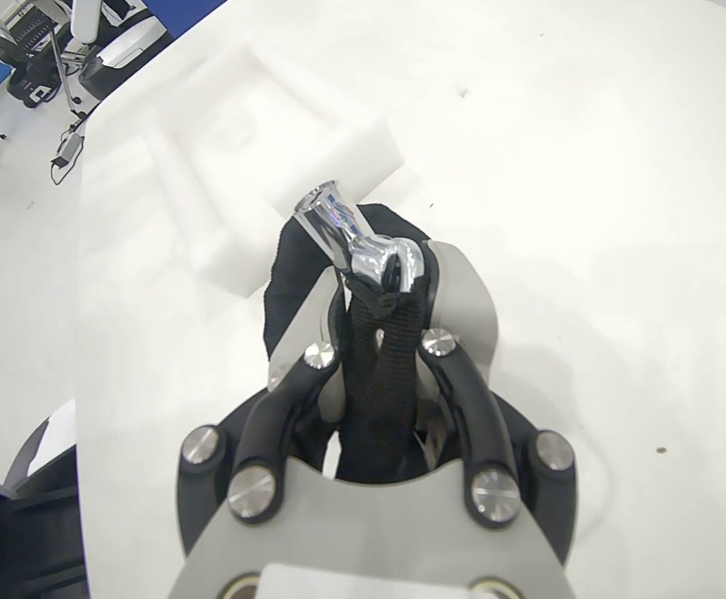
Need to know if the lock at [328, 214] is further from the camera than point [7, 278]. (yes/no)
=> No
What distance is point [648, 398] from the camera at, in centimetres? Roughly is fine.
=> I'd say 14 centimetres.
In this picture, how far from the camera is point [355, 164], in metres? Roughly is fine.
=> I'd say 0.21 metres.
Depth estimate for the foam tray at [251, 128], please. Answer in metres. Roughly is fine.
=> 0.31 metres from the camera.
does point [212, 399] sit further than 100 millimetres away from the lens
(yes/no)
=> Yes
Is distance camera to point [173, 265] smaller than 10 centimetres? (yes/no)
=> No
